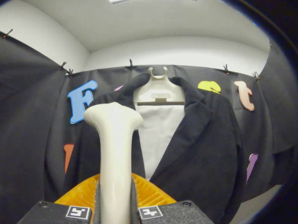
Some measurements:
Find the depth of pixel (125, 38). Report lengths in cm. About 157.3 cm
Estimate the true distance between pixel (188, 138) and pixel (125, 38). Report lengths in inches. About 75.8 in
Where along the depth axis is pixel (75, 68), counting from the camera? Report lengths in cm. About 136.7 cm
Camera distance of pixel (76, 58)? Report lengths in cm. About 140.7 cm
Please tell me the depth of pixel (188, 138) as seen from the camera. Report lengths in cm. About 23.5 cm
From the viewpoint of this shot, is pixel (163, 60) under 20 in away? No
